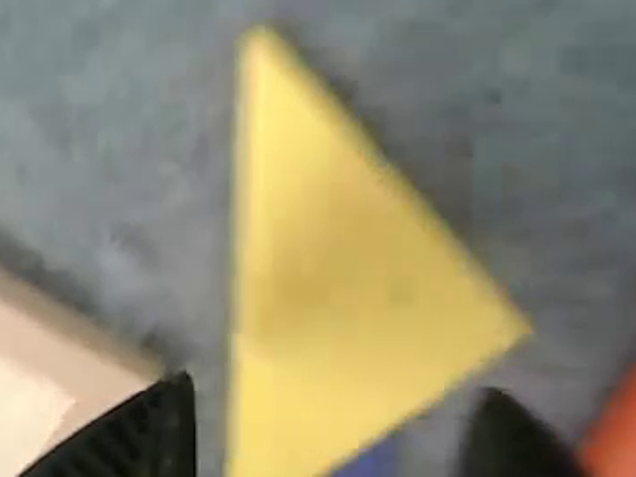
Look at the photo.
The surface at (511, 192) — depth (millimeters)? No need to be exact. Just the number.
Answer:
148
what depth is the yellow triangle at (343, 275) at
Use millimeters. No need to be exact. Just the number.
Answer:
143
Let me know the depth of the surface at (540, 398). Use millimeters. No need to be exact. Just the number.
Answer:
163
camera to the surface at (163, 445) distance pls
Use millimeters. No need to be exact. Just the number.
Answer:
108
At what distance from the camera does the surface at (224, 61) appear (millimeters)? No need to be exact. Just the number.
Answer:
136
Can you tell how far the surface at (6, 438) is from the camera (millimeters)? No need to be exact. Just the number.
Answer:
154
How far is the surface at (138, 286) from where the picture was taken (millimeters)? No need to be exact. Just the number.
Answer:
148
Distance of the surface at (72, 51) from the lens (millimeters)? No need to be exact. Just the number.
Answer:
133
